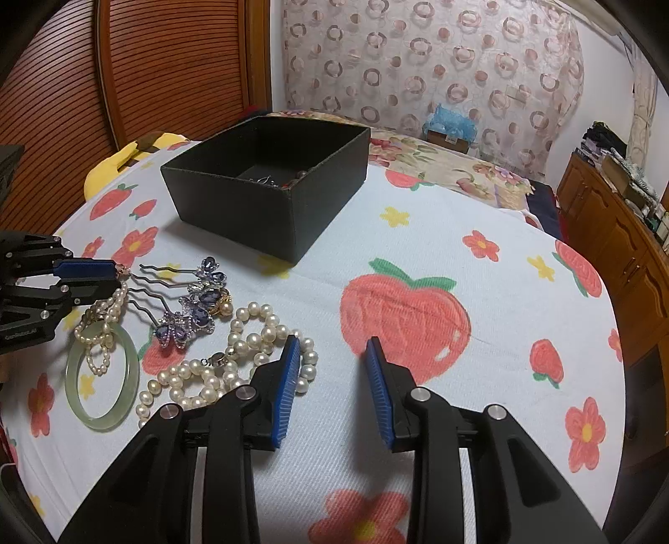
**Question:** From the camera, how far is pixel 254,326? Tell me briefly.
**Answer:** Somewhere near 13.9 centimeters.

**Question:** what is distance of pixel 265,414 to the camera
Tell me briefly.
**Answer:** Close to 7.1 centimeters.

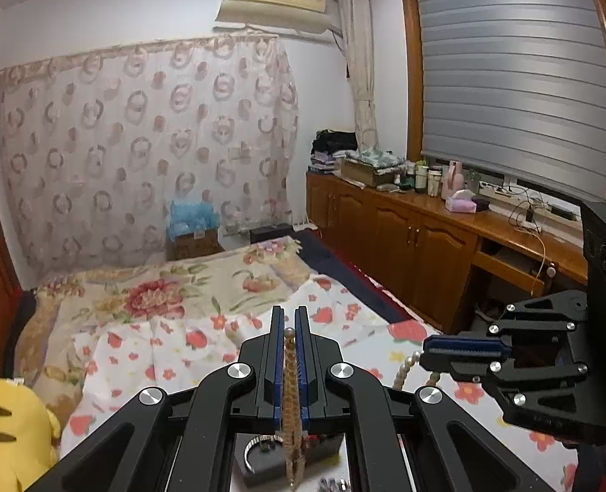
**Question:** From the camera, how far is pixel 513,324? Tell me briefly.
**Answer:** Somewhere near 15.0 centimeters.

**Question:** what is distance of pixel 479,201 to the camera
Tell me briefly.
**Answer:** Close to 139.4 centimeters.

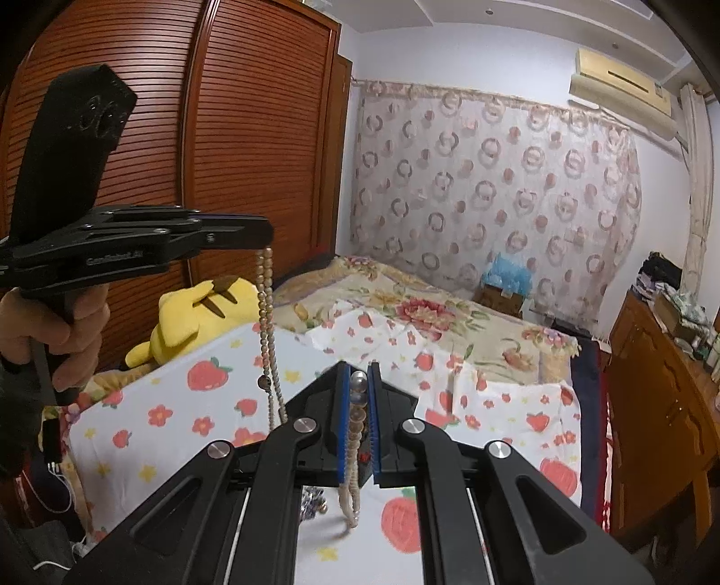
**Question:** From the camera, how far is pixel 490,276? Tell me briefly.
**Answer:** Somewhere near 186.6 centimeters.

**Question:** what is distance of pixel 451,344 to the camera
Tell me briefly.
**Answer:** Close to 105.0 centimeters.

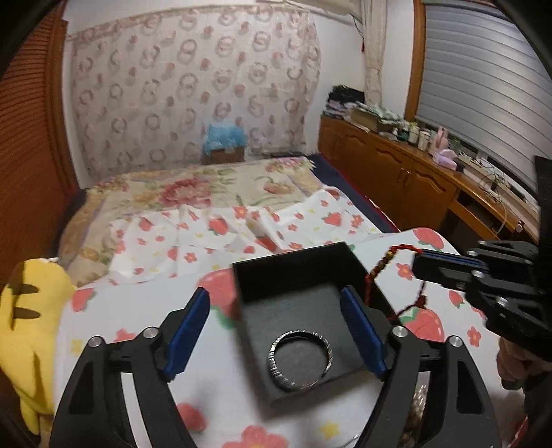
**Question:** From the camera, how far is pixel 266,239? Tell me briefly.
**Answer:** Somewhere near 65.9 centimeters.

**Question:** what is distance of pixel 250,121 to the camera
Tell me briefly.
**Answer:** Close to 175.6 centimeters.

